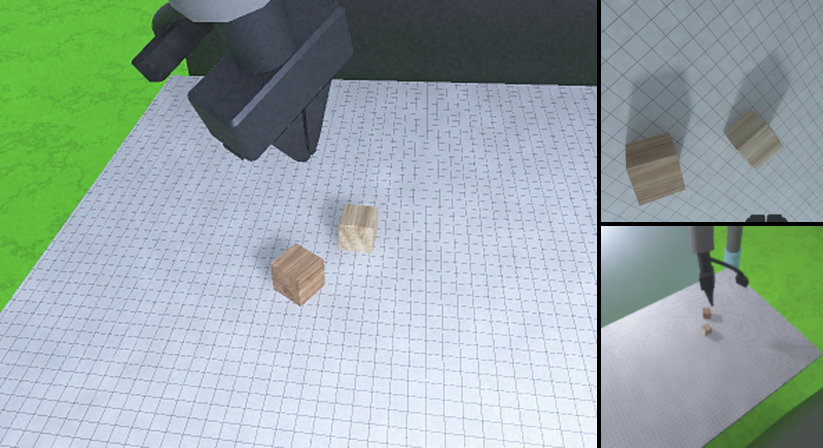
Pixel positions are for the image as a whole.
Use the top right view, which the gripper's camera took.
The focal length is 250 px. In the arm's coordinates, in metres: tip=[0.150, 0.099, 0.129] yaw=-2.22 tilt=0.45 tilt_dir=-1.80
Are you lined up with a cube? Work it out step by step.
Cube: pixel (753, 139)
Where the gripper would land: (700, 119)
Offset right in the image ≈ 0.035 m
Offset up in the image ≈ -0.011 m
Image right, in the arm's axes = (cos(yaw), sin(yaw)) = (cos(-2.22), sin(-2.22)) = (-0.605, -0.797)
Image up, in the arm's axes = (-sin(yaw), cos(yaw)) = (0.797, -0.605)
Move = offset right × image right + offset up × image up = 0.035 × (-0.605, -0.797) + (-0.011) × (0.797, -0.605) = (-0.030, -0.021) m
Goal = tip + move = (0.150, 0.099) + (-0.030, -0.021) = (0.120, 0.078) m
Distance to move = √((-0.030)² + (-0.021)²) = 0.037 m
Lined up (within 0.02 m)? 0.037 ≥ 0.02, so no
